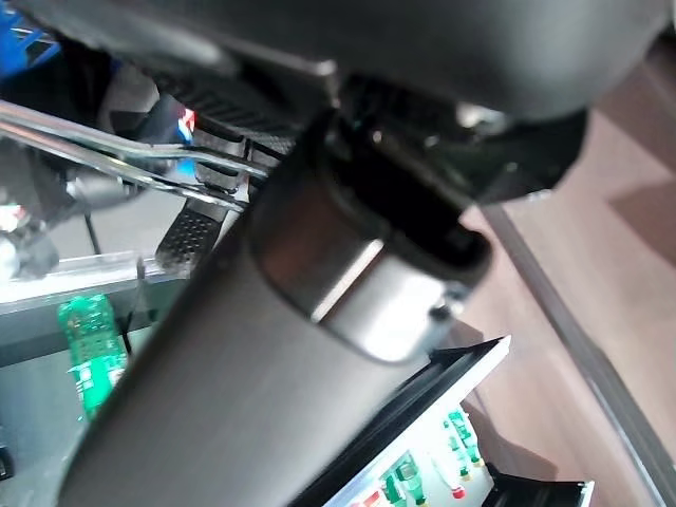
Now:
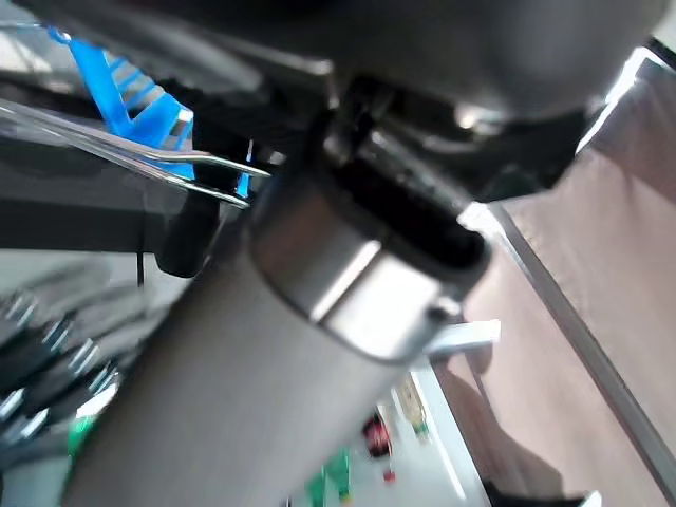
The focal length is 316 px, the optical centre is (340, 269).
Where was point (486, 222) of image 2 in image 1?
hidden
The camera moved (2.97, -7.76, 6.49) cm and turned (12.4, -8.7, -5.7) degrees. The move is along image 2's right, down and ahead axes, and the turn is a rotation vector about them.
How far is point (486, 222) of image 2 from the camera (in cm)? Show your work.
Match in image 1: hidden, so can't triangulate
Estimated depth ≈ 111.1 cm
